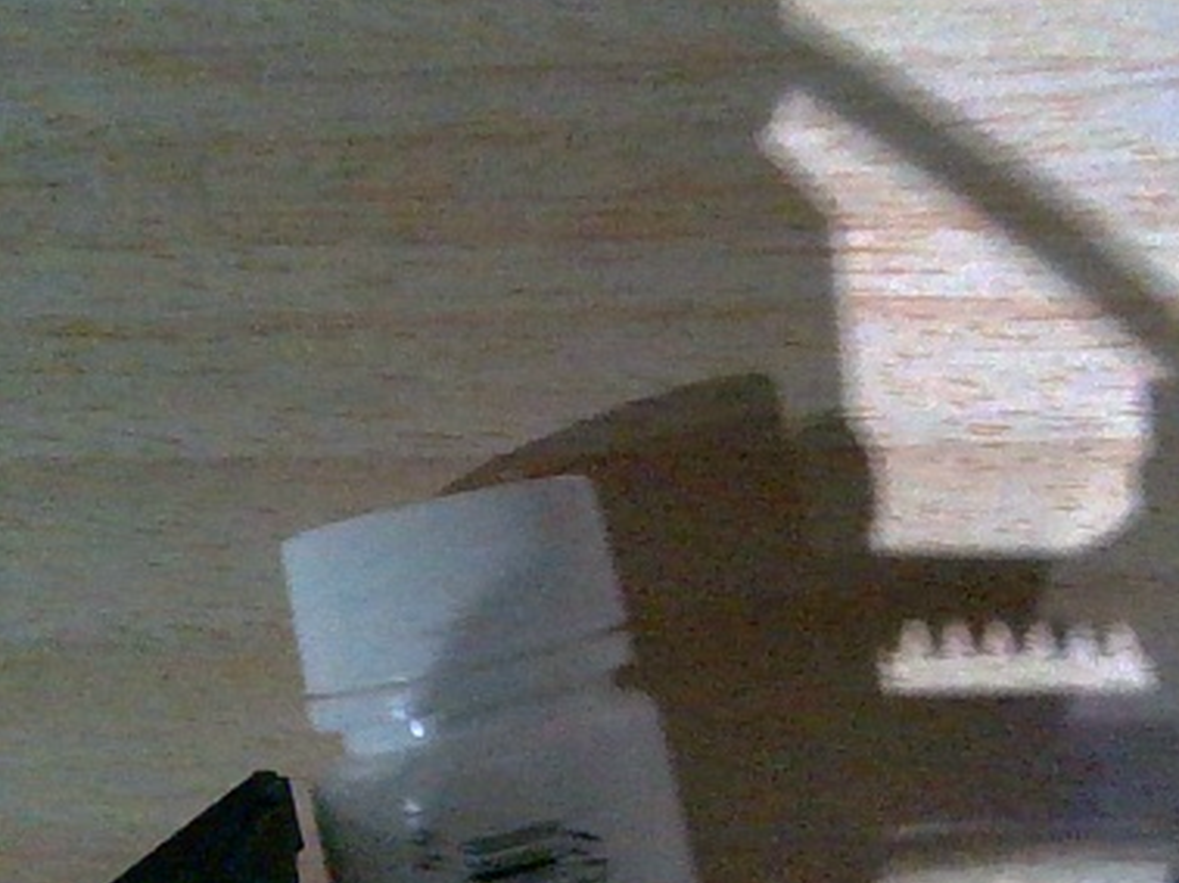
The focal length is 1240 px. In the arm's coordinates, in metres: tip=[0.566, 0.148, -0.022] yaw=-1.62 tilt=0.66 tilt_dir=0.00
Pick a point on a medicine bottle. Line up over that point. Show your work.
Medicine bottle: at (514, 859)
Where the gripper would land: (780, 809)
Error right in the image ≈ -0.020 m
Error up in the image ≈ -0.002 m
Image right, in the arm's axes = (cos(yaw), sin(yaw)) = (cos(-1.62), sin(-1.62)) = (-0.049, -0.999)
Image up, in the arm's axes = (-sin(yaw), cos(yaw)) = (0.999, -0.049)
Move = error right × image right + error up × image up = -0.020 × (-0.049, -0.999) + (-0.002) × (0.999, -0.049) = (-0.001, 0.020) m
Target = tip + move = (0.566, 0.148) + (-0.001, 0.020) = (0.565, 0.168) m
Distance to move = √((-0.001)² + 0.020²) = 0.02002 m
Lined up before the move (within 0.02 m)? 0.02002 ≥ 0.02, so no
